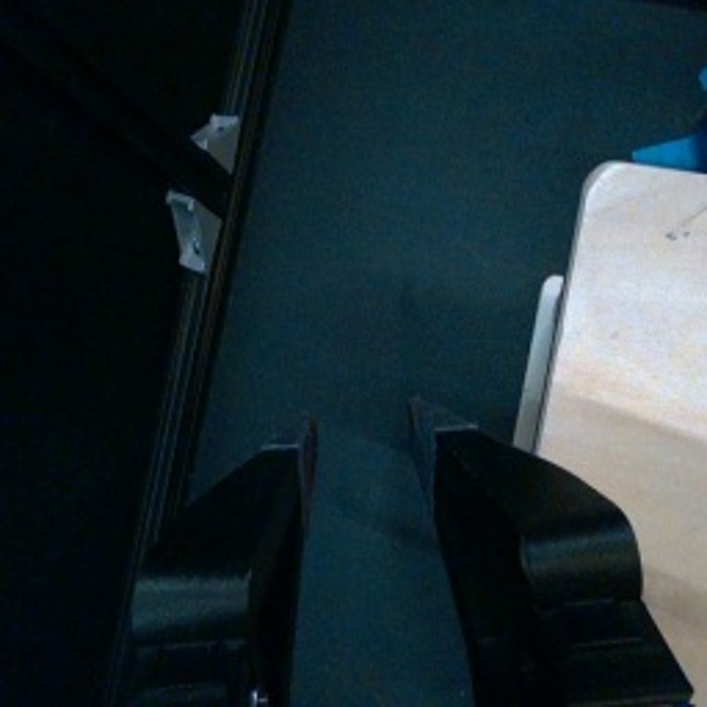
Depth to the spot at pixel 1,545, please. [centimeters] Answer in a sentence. Measured from the camera, the spot at pixel 1,545 is 20.1cm away.
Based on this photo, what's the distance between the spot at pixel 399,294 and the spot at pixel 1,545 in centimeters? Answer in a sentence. The spot at pixel 399,294 and the spot at pixel 1,545 are 21.4cm apart.
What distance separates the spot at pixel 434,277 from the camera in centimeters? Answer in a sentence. The estimated depth of the spot at pixel 434,277 from the camera is 23.0cm.
